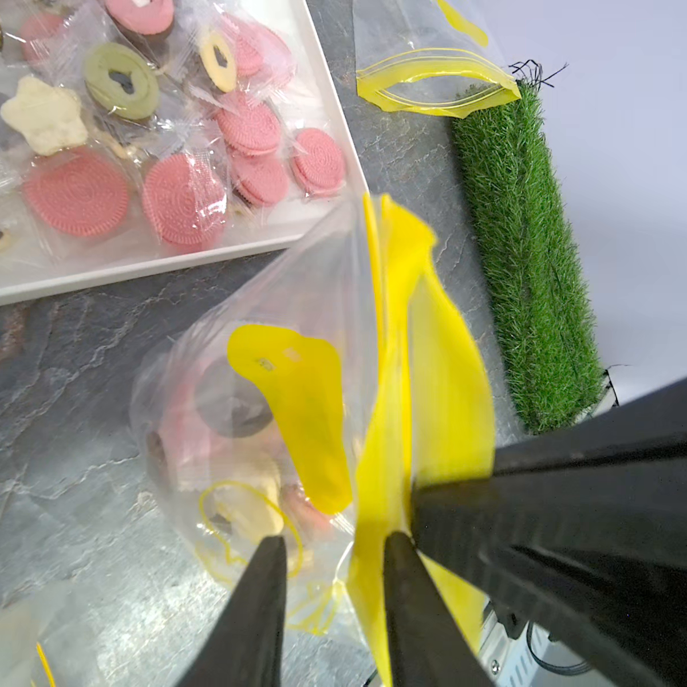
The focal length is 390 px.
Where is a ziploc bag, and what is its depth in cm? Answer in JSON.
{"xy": [428, 55], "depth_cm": 33.6}
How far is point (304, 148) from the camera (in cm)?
27.8
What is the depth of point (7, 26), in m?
0.169
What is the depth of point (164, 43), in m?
0.193
